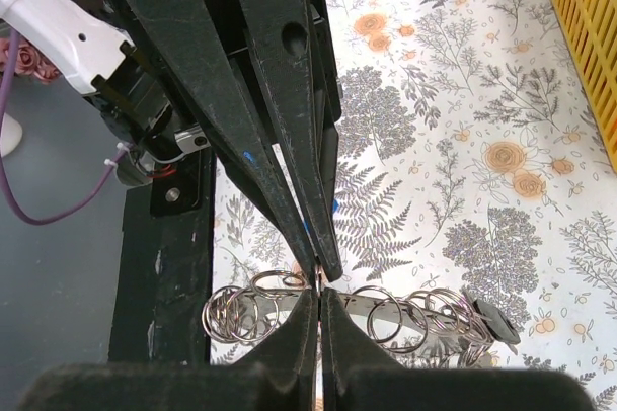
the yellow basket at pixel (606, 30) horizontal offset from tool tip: 25.0 cm right.
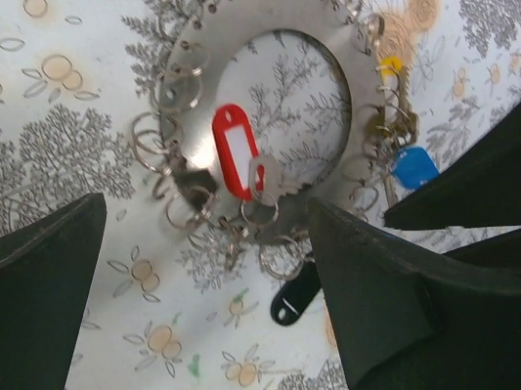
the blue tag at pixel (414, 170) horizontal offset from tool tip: 13.0 cm right.
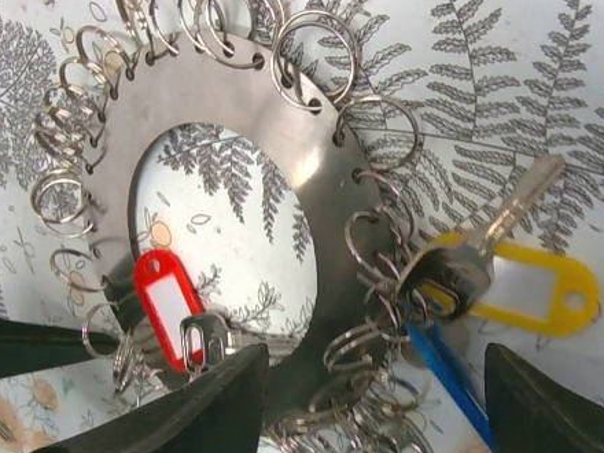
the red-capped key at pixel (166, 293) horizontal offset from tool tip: 7.9 cm left.
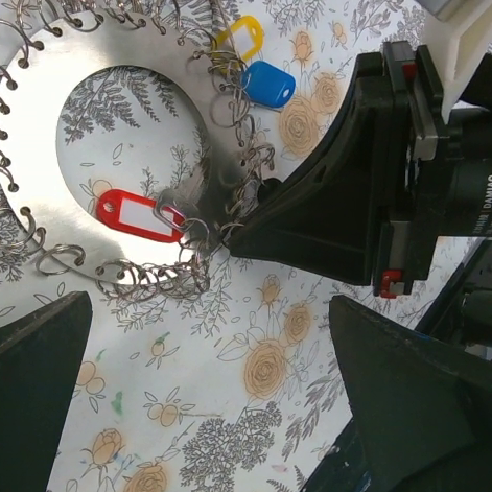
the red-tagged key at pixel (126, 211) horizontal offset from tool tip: 4.4 cm left.
